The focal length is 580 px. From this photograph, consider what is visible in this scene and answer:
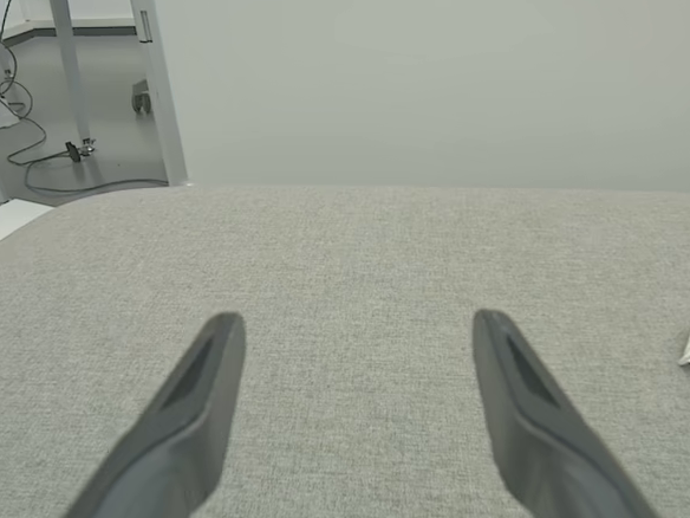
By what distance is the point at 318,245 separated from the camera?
374 mm

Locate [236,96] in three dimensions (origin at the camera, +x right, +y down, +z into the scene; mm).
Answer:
(-129, -193, 694)

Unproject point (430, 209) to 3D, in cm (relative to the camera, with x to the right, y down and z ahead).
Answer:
(6.1, -3.5, 41.9)

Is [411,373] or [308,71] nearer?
[411,373]

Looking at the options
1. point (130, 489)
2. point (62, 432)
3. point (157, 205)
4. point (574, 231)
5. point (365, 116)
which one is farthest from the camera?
point (365, 116)

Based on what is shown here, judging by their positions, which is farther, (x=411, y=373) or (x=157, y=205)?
(x=157, y=205)

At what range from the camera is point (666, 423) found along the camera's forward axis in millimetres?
237

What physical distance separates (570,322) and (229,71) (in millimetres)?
521

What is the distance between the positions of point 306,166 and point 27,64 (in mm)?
2259

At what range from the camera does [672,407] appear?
0.244 metres

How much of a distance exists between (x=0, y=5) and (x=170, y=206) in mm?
2693

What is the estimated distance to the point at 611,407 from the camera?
246 mm

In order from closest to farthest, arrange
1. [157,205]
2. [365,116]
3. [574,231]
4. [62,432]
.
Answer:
[62,432] < [574,231] < [157,205] < [365,116]

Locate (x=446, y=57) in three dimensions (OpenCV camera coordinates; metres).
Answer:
(0.107, -0.215, 0.630)

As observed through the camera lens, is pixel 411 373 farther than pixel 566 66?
No

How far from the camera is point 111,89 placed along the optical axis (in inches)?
81.33

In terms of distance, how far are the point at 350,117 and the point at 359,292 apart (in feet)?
1.325

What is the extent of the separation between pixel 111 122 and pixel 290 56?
4.243 ft

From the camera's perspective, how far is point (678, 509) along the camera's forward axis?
205 mm

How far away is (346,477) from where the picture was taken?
0.222 metres

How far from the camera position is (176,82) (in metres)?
0.697

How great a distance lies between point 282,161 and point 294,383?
500 millimetres

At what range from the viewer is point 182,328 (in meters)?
0.305
